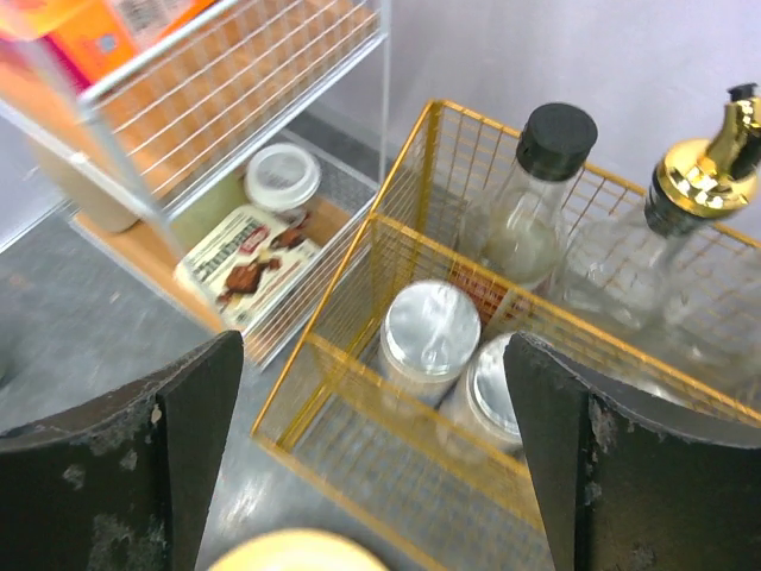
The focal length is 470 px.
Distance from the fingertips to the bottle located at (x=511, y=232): 6in.
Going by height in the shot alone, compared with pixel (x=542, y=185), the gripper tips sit lower.
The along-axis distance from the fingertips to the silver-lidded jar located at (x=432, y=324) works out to 3in.
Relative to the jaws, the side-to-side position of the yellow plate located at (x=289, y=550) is 3in left.
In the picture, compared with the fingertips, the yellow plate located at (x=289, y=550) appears lower.
